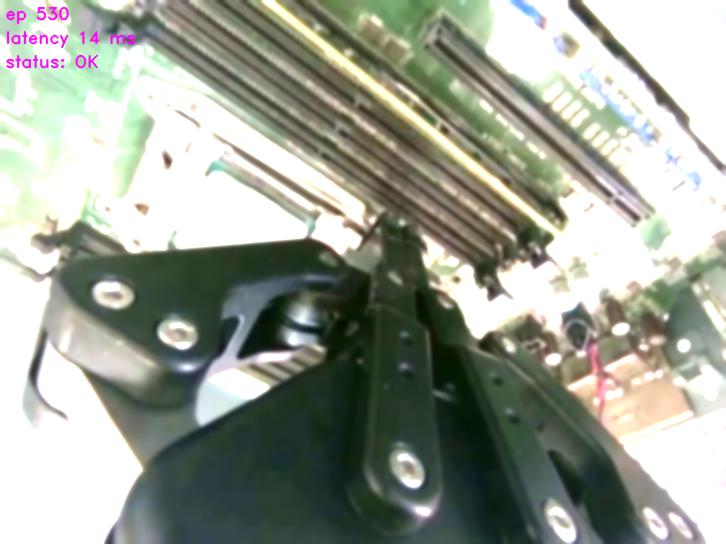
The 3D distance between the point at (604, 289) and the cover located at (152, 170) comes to 171 mm.
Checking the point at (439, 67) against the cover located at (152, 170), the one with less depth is the point at (439, 67).
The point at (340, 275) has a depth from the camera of 108 mm.
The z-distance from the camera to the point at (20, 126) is 157 mm.
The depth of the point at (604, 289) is 172 mm.
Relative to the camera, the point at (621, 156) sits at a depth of 138 mm.
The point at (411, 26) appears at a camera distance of 122 mm.
